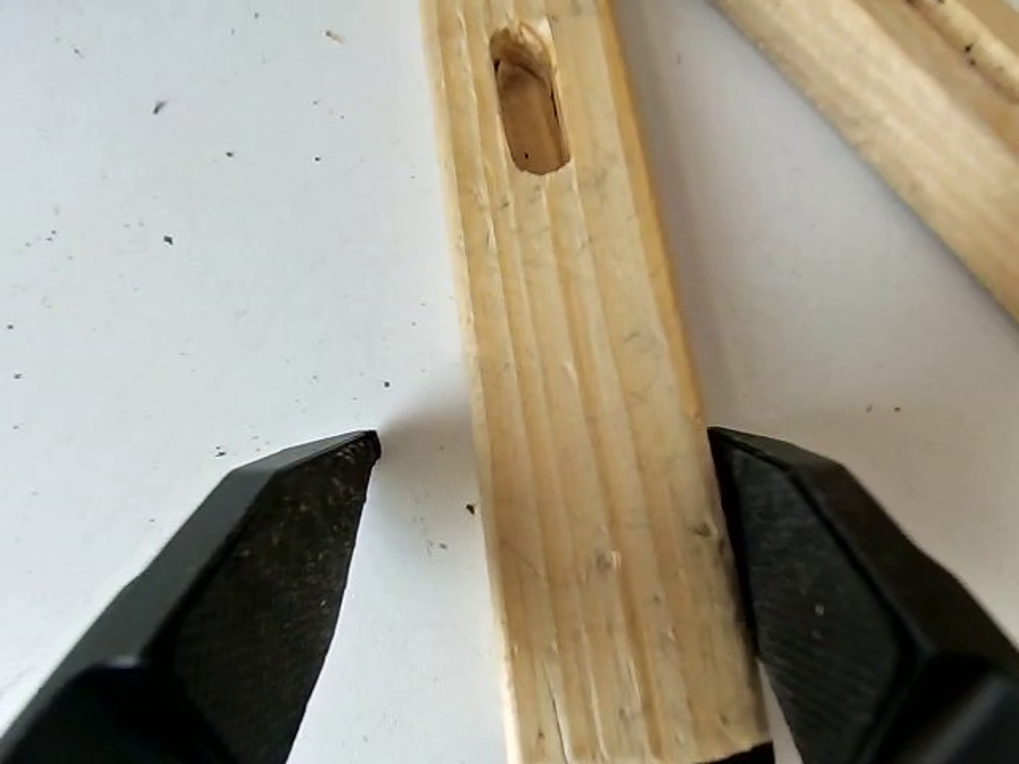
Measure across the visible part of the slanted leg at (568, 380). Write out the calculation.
Physical size ≈ 4.2 cm
Endpoints: (470, 393), (690, 365)
Size in the image = √((690 - 470)² + (393 - 365)²) = 222 px
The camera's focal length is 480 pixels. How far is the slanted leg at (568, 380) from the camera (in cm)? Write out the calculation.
Depth = focal length · physical size / size in the image = 480 · 4.2 / 222 = 9.1 cm
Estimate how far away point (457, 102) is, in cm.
10.3
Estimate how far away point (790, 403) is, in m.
0.107
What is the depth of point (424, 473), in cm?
10.2
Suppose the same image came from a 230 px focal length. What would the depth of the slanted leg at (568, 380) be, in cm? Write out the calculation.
Depth = focal length · physical size / size in the image = 230 · 4.2 / 222 = 4.4 cm
